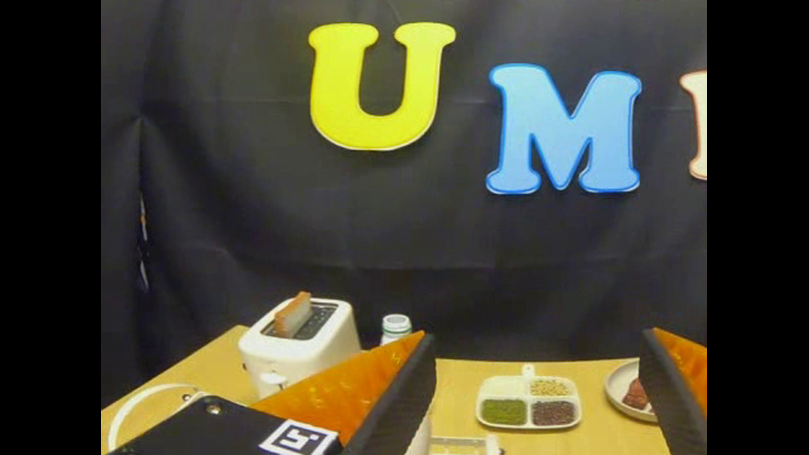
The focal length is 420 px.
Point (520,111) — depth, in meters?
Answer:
0.817 m
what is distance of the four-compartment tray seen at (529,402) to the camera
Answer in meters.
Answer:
0.560 m
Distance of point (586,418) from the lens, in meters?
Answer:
0.515 m
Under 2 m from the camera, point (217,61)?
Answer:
yep
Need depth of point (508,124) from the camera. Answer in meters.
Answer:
0.821 m
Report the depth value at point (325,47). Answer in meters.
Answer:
0.823 m
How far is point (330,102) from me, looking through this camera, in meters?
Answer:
0.835 m
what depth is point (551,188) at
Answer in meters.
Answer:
0.828 m
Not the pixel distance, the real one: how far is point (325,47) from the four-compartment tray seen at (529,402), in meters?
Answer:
0.847 m
